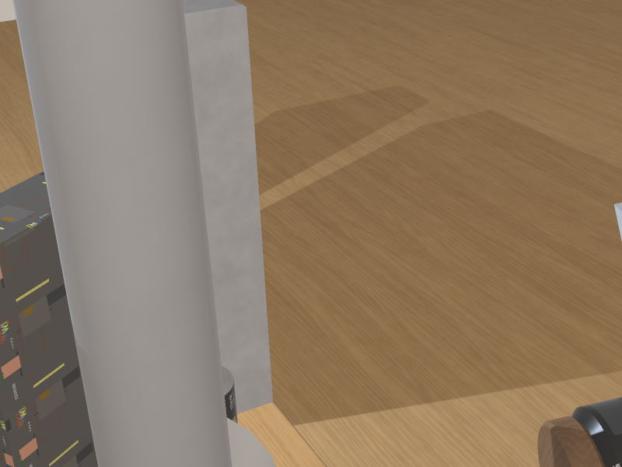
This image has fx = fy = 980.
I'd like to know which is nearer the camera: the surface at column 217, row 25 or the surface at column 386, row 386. surface at column 217, row 25
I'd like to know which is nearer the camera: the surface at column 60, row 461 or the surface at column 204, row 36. surface at column 60, row 461
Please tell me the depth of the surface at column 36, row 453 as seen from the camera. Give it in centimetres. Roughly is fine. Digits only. 65
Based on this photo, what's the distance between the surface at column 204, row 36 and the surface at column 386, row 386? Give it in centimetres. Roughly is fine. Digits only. 84
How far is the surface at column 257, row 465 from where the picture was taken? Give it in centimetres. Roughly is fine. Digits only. 64
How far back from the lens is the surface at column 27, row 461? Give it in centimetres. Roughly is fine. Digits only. 65
